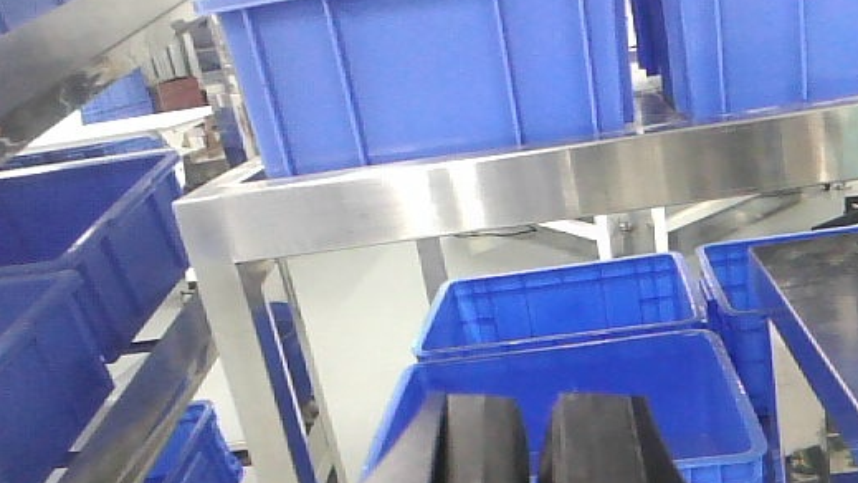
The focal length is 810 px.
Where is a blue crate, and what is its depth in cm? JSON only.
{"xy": [486, 48], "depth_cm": 65.4}
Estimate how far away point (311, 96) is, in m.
0.677
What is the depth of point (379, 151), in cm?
68.7
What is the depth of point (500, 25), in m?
0.643
